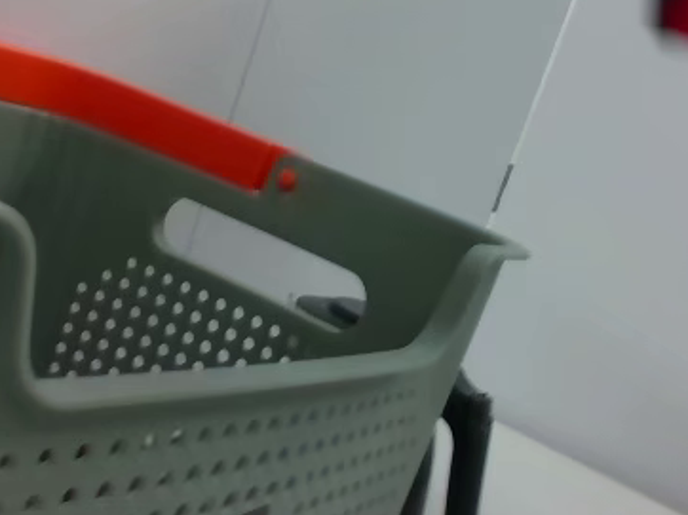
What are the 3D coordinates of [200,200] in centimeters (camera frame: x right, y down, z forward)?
(-6.4, -2.6, 51.8)

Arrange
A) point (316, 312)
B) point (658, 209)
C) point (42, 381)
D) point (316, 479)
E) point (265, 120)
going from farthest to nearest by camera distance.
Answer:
point (658, 209), point (265, 120), point (316, 312), point (316, 479), point (42, 381)

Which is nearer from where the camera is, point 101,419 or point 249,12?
point 101,419

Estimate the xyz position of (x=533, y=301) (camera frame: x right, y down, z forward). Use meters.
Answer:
(0.164, 0.038, 1.005)

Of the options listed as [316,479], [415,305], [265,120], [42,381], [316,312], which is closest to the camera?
[42,381]

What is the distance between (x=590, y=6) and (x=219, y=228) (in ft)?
1.41

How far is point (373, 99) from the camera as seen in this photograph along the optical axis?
792 millimetres

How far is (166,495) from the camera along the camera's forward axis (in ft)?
0.88

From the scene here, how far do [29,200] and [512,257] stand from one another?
242mm

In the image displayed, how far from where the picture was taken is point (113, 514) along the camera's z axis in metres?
0.25

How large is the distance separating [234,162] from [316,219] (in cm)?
4.9

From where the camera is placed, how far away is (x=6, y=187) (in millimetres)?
521

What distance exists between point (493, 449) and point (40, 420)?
72.9cm

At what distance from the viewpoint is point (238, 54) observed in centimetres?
65.3

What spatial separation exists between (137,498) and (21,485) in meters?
0.04

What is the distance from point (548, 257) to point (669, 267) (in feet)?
0.34

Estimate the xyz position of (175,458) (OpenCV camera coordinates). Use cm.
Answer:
(-3.9, 4.6, 26.5)

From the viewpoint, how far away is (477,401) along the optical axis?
55.6cm

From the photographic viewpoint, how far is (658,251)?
0.95m

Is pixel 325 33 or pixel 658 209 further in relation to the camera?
pixel 658 209

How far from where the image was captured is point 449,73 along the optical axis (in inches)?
34.26

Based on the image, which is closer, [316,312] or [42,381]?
[42,381]

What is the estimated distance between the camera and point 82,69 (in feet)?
1.75
